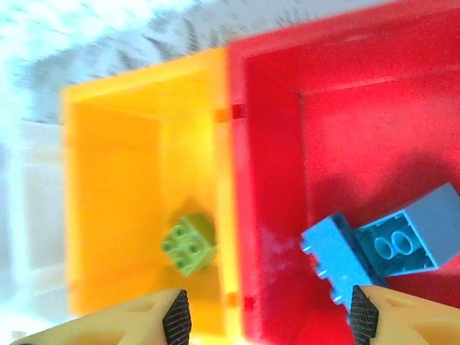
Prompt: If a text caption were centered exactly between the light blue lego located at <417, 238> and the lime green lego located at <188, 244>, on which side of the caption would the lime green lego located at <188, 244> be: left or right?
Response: Left.

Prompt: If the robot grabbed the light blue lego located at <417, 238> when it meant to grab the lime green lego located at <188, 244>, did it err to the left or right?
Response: Right.

